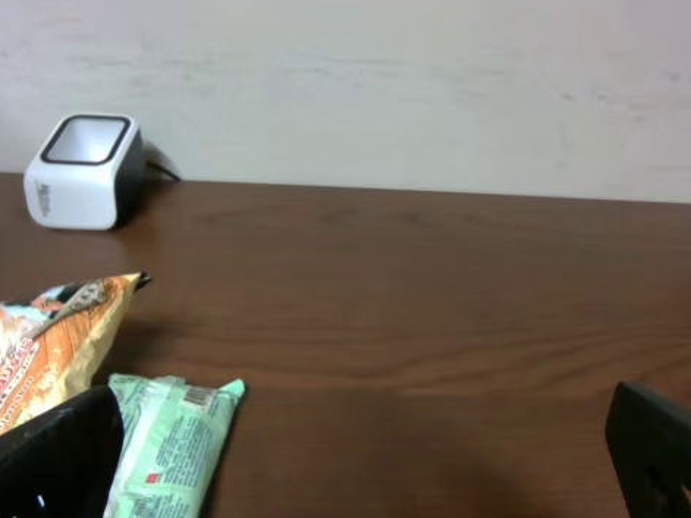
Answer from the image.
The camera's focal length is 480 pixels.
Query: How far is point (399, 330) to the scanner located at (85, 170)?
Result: 0.331 m
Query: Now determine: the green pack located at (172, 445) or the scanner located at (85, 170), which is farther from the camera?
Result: the scanner
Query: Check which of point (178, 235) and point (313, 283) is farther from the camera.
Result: point (178, 235)
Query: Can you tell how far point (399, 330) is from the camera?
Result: 0.364 m
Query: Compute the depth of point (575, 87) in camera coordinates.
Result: 0.529 m
